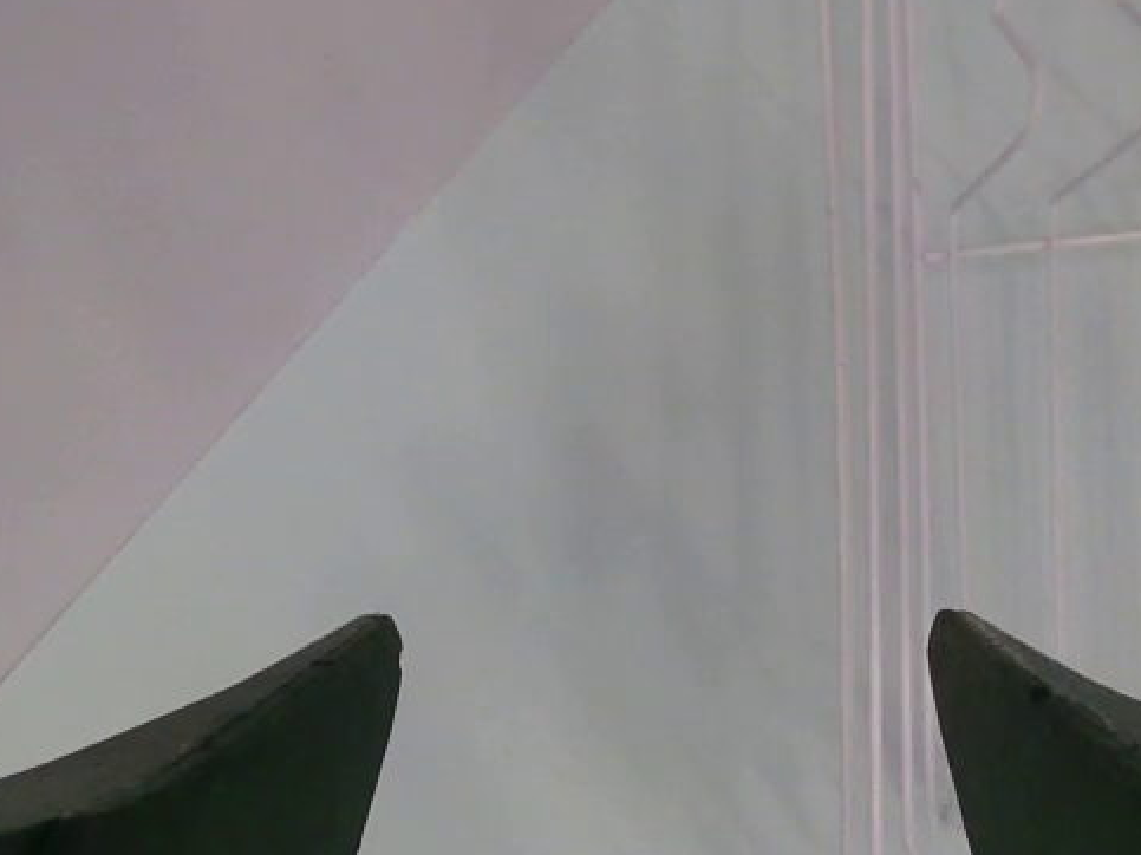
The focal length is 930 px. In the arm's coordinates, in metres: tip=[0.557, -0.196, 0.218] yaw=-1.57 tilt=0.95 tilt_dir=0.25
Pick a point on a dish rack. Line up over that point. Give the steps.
Dish rack: at (877, 662)
Spot straight below the gripper: (848, 571)
Error right in the image ≈ 0.010 m
Error up in the image ≈ -0.033 m
Image right, in the arm's axes = (cos(yaw), sin(yaw)) = (cos(-1.57), sin(-1.57)) = (0.001, -1.000)
Image up, in the arm's axes = (-sin(yaw), cos(yaw)) = (1.000, 0.001)
Move = error right · image right + error up · image up = 0.010 · (0.001, -1.000) + (-0.033) · (1.000, 0.001) = (-0.033, -0.010) m
Goal = tip + move = (0.557, -0.196) + (-0.033, -0.010) = (0.524, -0.206) m
Distance to move = √((-0.033)² + (-0.010)²) = 0.034 m
Lined up before moving (within 0.02 m)? 0.034 ≥ 0.02, so no
